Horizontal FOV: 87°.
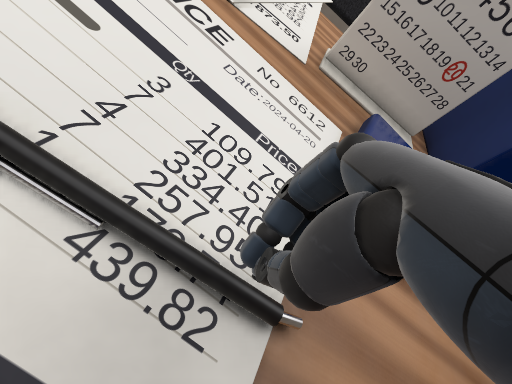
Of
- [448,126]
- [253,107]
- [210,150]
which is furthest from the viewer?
[448,126]

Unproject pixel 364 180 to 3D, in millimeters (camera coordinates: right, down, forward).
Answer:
(34, -4, 84)

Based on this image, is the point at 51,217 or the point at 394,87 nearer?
the point at 51,217

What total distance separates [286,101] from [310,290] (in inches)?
12.92

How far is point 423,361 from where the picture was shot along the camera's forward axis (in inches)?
10.39

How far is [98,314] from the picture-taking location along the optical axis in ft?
0.47

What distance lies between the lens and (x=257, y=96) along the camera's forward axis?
33.9 centimetres

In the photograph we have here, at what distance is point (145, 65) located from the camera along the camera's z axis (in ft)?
0.84

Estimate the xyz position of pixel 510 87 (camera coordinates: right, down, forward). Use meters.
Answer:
(0.497, -0.204, 0.525)

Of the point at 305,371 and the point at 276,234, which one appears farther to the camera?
the point at 305,371

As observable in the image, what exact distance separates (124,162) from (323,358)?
0.686ft

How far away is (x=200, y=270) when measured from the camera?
0.559 ft

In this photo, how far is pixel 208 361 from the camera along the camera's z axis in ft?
0.52

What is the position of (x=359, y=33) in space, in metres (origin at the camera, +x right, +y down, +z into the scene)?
(0.191, -0.292, 0.497)

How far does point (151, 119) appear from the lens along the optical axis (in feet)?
0.75

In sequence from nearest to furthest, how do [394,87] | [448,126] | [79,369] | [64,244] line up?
[79,369]
[64,244]
[394,87]
[448,126]

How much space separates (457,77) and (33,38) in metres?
0.62

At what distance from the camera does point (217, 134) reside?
26.3 cm

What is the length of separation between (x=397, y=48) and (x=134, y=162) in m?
0.52

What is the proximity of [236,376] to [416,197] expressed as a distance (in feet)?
0.52

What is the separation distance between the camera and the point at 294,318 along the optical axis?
192 mm

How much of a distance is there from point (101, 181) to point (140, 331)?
9.7cm

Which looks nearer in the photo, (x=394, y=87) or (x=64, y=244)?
(x=64, y=244)
